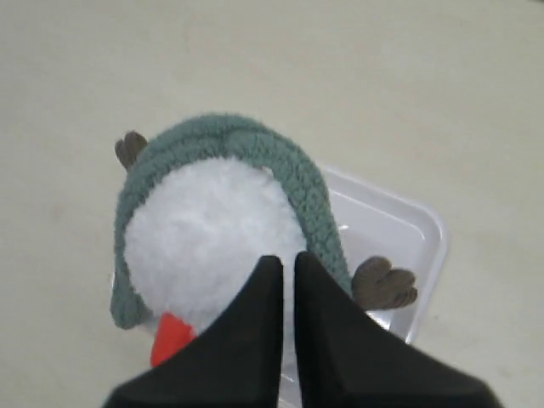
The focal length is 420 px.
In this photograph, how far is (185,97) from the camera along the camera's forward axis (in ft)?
1.46

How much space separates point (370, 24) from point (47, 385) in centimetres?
46.7

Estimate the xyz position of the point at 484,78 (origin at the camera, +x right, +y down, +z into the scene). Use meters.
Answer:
(0.205, -0.104, 0.405)

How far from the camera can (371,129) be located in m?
0.41

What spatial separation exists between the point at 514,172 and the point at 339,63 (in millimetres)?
194

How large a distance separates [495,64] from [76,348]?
18.71 inches

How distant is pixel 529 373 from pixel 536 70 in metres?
0.27

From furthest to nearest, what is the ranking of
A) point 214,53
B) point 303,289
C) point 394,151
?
point 214,53 > point 394,151 > point 303,289

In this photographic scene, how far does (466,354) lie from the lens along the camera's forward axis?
340 mm

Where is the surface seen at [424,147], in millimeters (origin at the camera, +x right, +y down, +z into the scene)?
(144, -37, 394)

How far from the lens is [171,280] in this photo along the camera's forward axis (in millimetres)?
201

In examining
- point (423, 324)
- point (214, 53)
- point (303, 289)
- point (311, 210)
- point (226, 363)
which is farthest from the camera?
point (214, 53)

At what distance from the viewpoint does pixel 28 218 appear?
0.43 m

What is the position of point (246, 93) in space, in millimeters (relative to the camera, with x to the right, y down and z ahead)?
(-25, -97, 437)

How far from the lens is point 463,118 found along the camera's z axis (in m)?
0.40

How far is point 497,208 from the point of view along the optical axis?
369mm

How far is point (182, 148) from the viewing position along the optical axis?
0.22 metres

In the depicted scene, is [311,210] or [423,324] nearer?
[311,210]

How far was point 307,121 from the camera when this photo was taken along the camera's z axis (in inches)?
16.46

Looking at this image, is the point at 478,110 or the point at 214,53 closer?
the point at 478,110

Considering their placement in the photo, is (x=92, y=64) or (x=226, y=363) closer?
(x=226, y=363)

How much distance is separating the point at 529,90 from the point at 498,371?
252mm

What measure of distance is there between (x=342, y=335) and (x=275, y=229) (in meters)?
0.13
